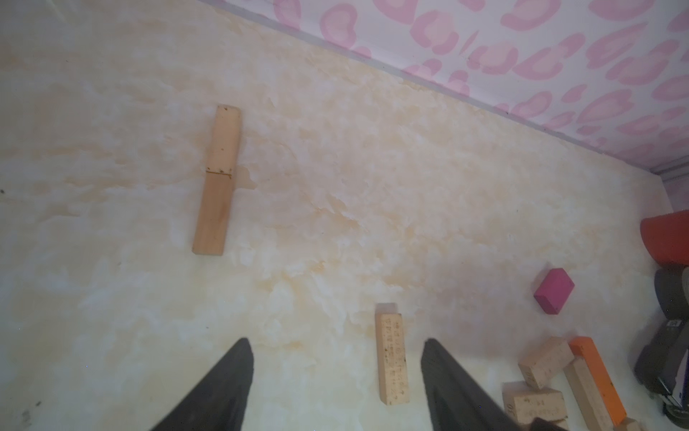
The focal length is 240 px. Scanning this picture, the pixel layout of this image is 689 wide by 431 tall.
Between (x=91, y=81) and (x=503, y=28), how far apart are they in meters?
0.51

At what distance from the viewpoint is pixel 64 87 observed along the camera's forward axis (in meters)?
0.24

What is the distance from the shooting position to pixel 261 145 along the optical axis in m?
0.28

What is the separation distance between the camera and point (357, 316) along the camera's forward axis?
0.26 m

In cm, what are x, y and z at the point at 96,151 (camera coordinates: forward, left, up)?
(23.0, 23.0, 5.6)

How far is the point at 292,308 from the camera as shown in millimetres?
238

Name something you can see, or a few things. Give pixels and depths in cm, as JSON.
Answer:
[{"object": "single dotted light-wood block", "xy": [390, 358], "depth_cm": 24.2}]

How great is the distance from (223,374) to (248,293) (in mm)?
166

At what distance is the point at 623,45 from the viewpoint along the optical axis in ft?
1.12

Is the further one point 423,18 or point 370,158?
point 423,18

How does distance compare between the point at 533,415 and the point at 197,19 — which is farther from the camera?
the point at 197,19

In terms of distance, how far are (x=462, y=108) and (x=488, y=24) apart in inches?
4.16

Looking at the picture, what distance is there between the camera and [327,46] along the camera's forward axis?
360 mm

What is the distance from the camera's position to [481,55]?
0.38m

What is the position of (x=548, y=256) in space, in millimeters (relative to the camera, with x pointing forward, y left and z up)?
(357, -313, -60)

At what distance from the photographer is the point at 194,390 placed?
6.9 cm

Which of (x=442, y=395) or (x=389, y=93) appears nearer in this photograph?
(x=442, y=395)

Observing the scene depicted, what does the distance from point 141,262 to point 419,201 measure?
0.31 metres
